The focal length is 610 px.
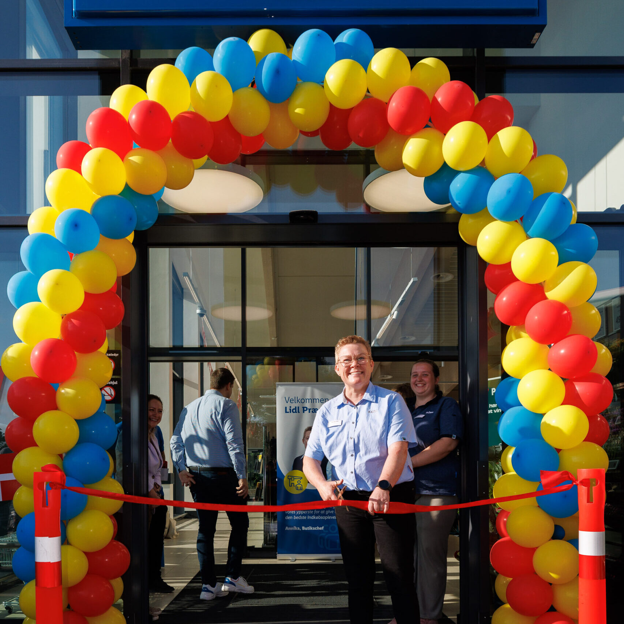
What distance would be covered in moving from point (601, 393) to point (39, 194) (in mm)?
3543

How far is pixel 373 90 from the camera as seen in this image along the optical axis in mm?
3229

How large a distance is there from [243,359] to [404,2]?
4151 mm

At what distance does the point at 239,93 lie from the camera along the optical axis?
10.4 feet

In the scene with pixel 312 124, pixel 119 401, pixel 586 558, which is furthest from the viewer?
pixel 119 401

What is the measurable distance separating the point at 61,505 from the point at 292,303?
4247 mm

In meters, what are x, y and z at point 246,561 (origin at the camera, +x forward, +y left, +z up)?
(6.14, 0.65, -2.50)

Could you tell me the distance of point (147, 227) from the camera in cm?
341

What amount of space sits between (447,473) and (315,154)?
2251 mm

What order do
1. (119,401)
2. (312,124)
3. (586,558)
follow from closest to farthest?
(586,558)
(312,124)
(119,401)

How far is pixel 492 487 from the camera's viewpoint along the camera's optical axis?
3.77 metres

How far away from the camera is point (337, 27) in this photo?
3.63 metres

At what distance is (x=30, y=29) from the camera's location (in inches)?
162

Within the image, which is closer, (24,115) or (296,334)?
(24,115)

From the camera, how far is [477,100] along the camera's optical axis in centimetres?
338

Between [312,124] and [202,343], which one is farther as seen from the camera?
[202,343]

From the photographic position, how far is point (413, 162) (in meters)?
3.17

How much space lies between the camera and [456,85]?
3131 mm

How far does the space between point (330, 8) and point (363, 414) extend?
2.33 metres

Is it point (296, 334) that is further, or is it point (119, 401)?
point (296, 334)

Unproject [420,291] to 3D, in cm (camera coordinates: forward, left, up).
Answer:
(664, -117, 22)

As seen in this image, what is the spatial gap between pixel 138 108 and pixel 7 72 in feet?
5.28

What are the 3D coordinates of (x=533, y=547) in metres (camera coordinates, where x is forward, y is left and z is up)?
(3.11, -1.12, -1.19)
